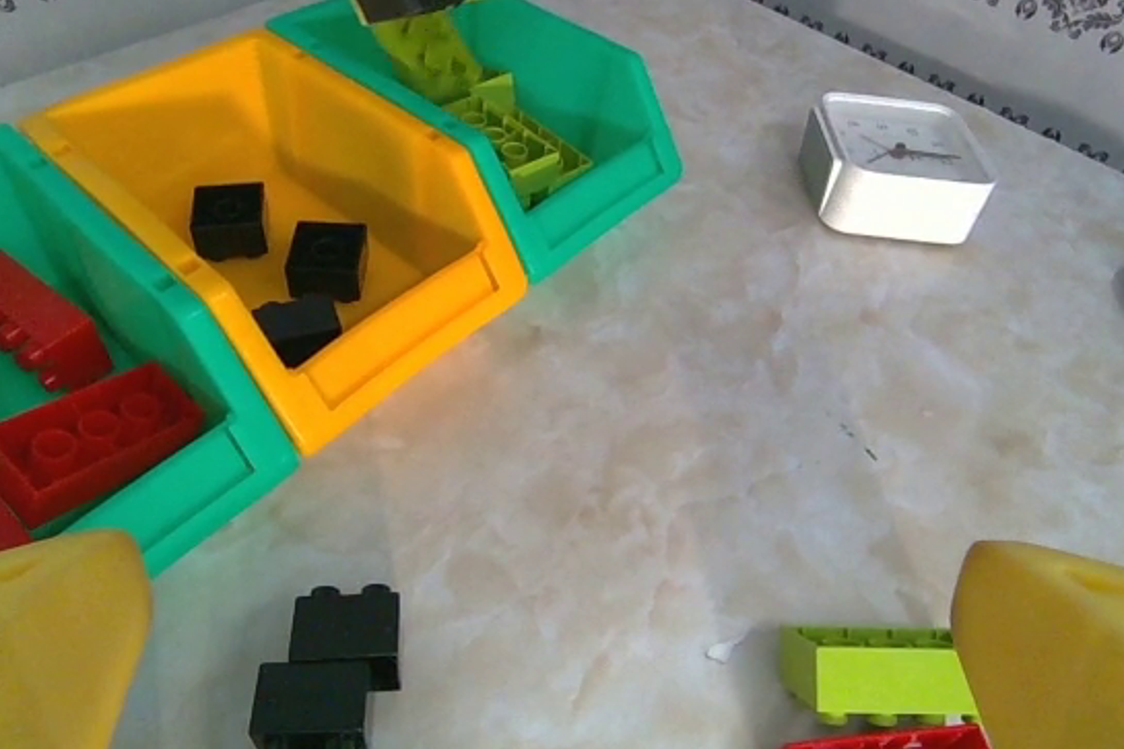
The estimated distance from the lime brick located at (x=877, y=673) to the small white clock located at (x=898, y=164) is 275 millimeters.
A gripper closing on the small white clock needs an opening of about 99 millimeters.
